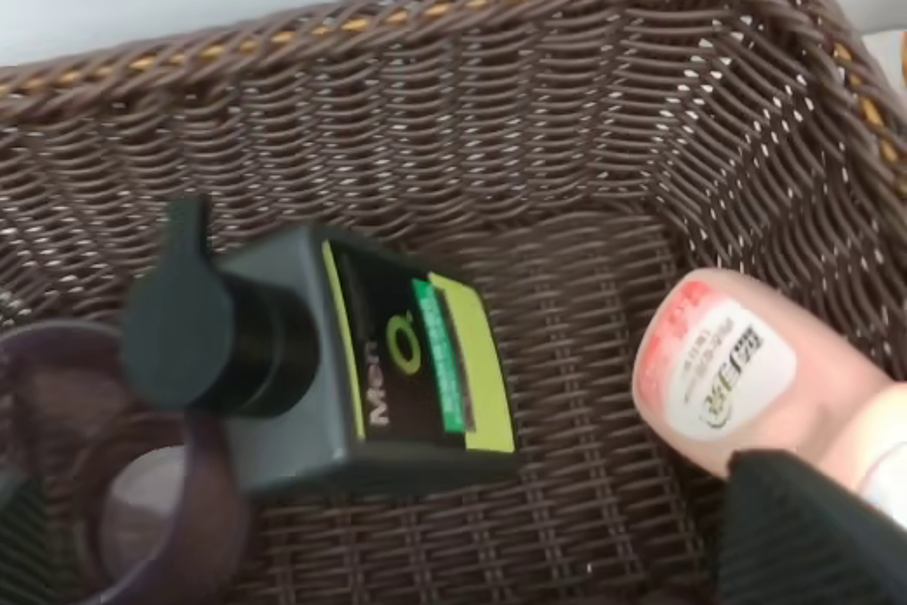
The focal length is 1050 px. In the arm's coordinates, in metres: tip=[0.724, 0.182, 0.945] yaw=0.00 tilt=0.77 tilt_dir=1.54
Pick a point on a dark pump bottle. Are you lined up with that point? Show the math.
Dark pump bottle: at (317, 359)
Going straight down, the gripper lands at: (351, 582)
Error right in the picture ≈ -0.009 m
Error up in the picture ≈ 0.044 m
Picture right, in the arm's axes = (cos(yaw), sin(yaw)) = (cos(0.00), sin(0.00)) = (1.000, 0.000)
Picture up, in the arm's axes = (-sin(yaw), cos(yaw)) = (0.000, 1.000)
Move = error right × picture right + error up × picture up = -0.009 × (1.000, 0.000) + 0.044 × (0.000, 1.000) = (-0.009, 0.044) m
New position = tip + move = (0.724, 0.182) + (-0.009, 0.044) = (0.715, 0.226) m
Distance to move = √((-0.009)² + 0.044²) = 0.045 m
Lined up (within 0.02 m)? 0.045 ≥ 0.02, so no
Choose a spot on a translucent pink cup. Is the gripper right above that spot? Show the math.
Translucent pink cup: at (56, 477)
Going straight down, the gripper lands at: (351, 582)
Error right in the picture ≈ -0.093 m
Error up in the picture ≈ 0.033 m
Picture right, in the arm's axes = (cos(yaw), sin(yaw)) = (cos(0.00), sin(0.00)) = (1.000, 0.000)
Picture up, in the arm's axes = (-sin(yaw), cos(yaw)) = (0.000, 1.000)
Move = error right × picture right + error up × picture up = -0.093 × (1.000, 0.000) + 0.033 × (0.000, 1.000) = (-0.093, 0.033) m
New position = tip + move = (0.724, 0.182) + (-0.093, 0.033) = (0.631, 0.215) m
Distance to move = √((-0.093)² + 0.033²) = 0.099 m
Lined up (within 0.02 m)? 0.099 ≥ 0.02, so no
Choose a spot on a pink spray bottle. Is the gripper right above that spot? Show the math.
Pink spray bottle: at (741, 372)
Going straight down, the gripper lands at: (351, 582)
Error right in the picture ≈ 0.101 m
Error up in the picture ≈ 0.047 m
Picture right, in the arm's axes = (cos(yaw), sin(yaw)) = (cos(0.00), sin(0.00)) = (1.000, 0.000)
Picture up, in the arm's axes = (-sin(yaw), cos(yaw)) = (0.000, 1.000)
Move = error right × picture right + error up × picture up = 0.101 × (1.000, 0.000) + 0.047 × (0.000, 1.000) = (0.101, 0.047) m
New position = tip + move = (0.724, 0.182) + (0.101, 0.047) = (0.825, 0.229) m
Distance to move = √(0.101² + 0.047²) = 0.111 m
Lined up (within 0.02 m)? 0.111 ≥ 0.02, so no
